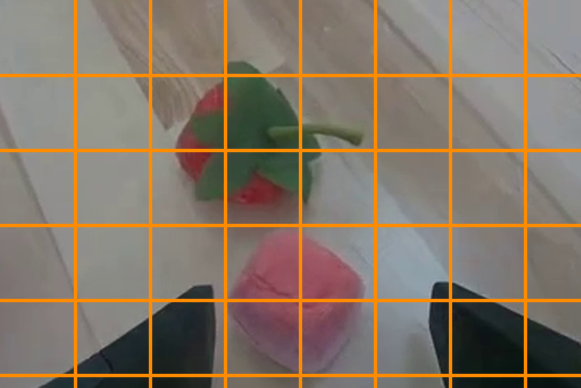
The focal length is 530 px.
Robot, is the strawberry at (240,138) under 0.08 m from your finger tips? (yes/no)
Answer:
Yes.
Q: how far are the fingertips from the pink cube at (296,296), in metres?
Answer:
0.007 m away.
